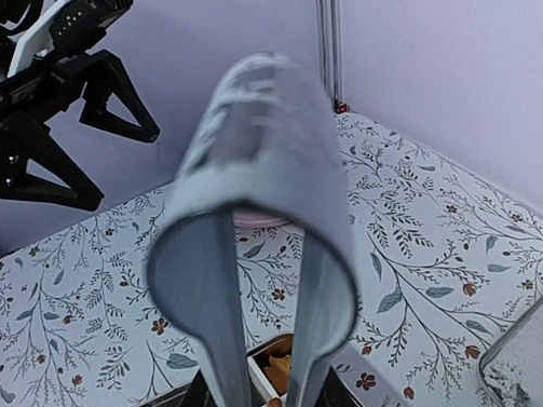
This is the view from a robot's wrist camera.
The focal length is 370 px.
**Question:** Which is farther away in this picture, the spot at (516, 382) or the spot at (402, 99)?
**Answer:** spot at (402, 99)

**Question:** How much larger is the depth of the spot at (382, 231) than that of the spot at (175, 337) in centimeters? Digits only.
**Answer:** 8.2

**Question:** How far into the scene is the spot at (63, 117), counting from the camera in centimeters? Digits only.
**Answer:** 45.7

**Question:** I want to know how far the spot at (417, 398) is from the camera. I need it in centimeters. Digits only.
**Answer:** 26.6

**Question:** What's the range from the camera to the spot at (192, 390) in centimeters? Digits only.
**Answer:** 7.8

